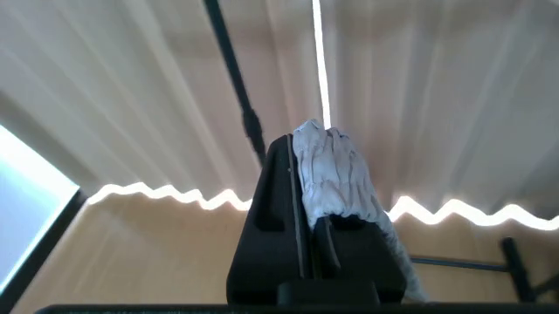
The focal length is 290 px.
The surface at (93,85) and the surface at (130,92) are 0.156 metres apart.
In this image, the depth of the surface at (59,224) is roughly 1.513 metres.
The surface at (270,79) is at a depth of 0.835 metres.
